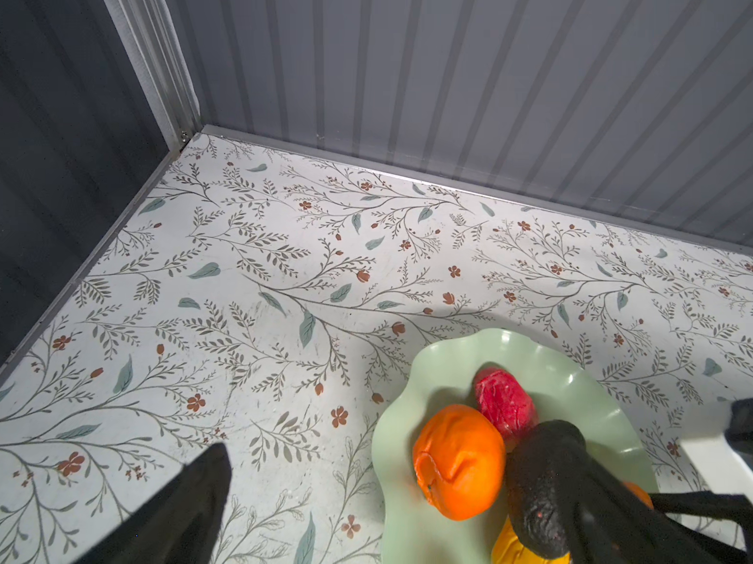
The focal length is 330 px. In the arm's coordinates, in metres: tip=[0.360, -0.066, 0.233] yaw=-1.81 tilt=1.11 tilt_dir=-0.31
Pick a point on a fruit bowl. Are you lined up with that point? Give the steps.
Fruit bowl: at (424, 536)
Going straight down, the gripper lands at: (349, 508)
Error right in the image ≈ 0.050 m
Error up in the image ≈ -0.018 m
Image right, in the arm's axes = (cos(yaw), sin(yaw)) = (cos(-1.81), sin(-1.81)) = (-0.237, -0.972)
Image up, in the arm's axes = (-sin(yaw), cos(yaw)) = (0.972, -0.237)
Move = error right · image right + error up · image up = 0.050 · (-0.237, -0.972) + (-0.018) · (0.972, -0.237) = (-0.029, -0.044) m
Goal = tip + move = (0.360, -0.066) + (-0.029, -0.044) = (0.331, -0.110) m
Length of the move = √((-0.029)² + (-0.044)²) = 0.053 m
Lined up (within 0.02 m)? 0.053 ≥ 0.02, so no
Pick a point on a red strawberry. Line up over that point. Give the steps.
Red strawberry: at (505, 403)
Going straight down, the gripper lands at: (349, 508)
Error right in the image ≈ 0.127 m
Error up in the image ≈ 0.067 m
Image right, in the arm's axes = (cos(yaw), sin(yaw)) = (cos(-1.81), sin(-1.81)) = (-0.237, -0.972)
Image up, in the arm's axes = (-sin(yaw), cos(yaw)) = (0.972, -0.237)
Move = error right · image right + error up · image up = 0.127 · (-0.237, -0.972) + 0.067 · (0.972, -0.237) = (0.035, -0.139) m
Goal = tip + move = (0.360, -0.066) + (0.035, -0.139) = (0.395, -0.205) m
Length of the move = √(0.035² + (-0.139)²) = 0.143 m
Already lined up (within 0.02 m)? 0.143 ≥ 0.02, so no
